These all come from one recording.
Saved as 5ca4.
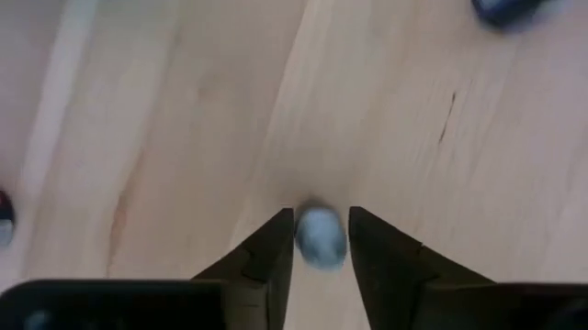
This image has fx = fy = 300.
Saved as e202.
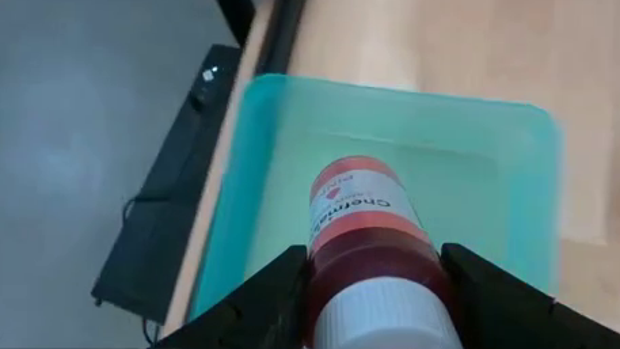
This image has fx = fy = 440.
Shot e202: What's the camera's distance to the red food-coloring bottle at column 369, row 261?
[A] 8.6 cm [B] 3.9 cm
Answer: [A]
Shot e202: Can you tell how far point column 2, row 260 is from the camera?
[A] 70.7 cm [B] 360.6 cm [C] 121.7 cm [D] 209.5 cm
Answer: [C]
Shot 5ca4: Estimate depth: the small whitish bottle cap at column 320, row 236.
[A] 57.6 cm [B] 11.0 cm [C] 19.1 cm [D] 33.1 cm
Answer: [B]
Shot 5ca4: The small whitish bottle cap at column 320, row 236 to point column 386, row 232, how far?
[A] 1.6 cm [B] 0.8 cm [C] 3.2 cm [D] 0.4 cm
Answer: [C]
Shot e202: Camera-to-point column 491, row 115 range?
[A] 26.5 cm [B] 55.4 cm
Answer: [A]
